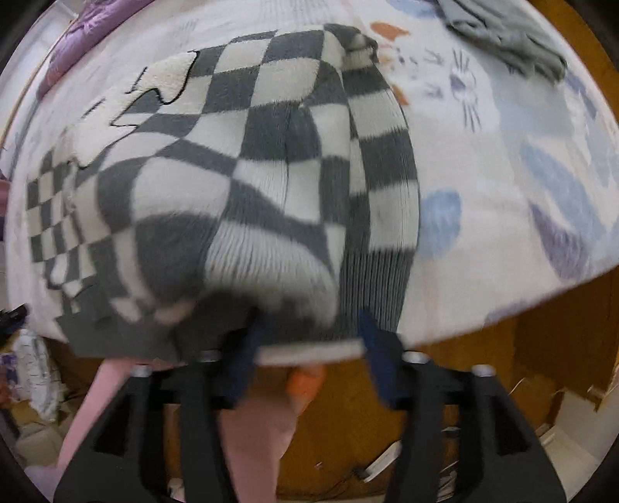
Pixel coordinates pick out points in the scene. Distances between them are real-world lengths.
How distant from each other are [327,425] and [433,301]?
0.86 metres

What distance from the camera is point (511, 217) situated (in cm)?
17.4

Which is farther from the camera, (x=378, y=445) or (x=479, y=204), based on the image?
(x=378, y=445)

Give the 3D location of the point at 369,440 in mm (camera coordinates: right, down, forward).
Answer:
(252, 795, 746)

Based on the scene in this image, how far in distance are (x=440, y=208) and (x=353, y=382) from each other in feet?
2.50

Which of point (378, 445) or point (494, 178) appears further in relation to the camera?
point (378, 445)

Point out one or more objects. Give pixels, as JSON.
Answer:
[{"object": "purple quilt", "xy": [85, 35]}]

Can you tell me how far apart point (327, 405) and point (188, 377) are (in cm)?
87.7

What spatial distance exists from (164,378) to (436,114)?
276mm

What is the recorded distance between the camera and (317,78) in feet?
0.45

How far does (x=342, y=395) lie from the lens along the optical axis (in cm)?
75.4

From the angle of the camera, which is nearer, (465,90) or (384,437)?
(465,90)

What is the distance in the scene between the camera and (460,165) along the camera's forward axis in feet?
0.59

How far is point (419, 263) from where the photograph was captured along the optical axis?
0.595ft

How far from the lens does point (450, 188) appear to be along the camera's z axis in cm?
18.0

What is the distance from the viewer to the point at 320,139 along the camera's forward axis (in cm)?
13.9

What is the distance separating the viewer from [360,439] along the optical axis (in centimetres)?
74.9

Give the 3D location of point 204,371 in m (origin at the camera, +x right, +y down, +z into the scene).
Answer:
(-0.037, 0.042, 0.071)
